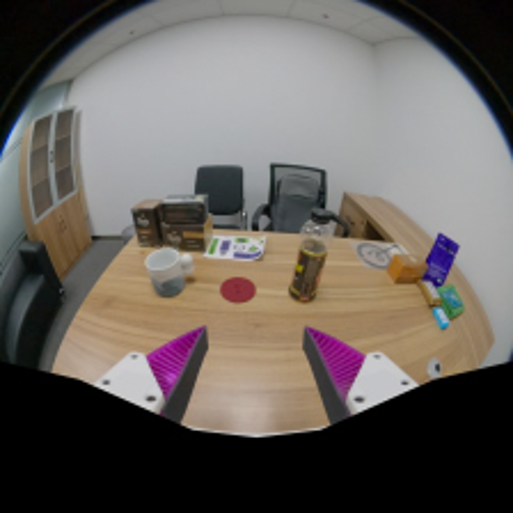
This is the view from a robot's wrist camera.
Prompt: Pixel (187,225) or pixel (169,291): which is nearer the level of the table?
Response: Pixel (169,291).

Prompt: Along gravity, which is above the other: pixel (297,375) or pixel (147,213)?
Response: Pixel (147,213).

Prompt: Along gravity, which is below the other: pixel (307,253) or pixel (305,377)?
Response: Pixel (305,377).

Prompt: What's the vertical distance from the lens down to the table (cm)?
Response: Approx. 36.3 cm.

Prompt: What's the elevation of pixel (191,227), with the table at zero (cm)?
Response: Approx. 8.9 cm.

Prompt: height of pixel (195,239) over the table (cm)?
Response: Approx. 4.8 cm.

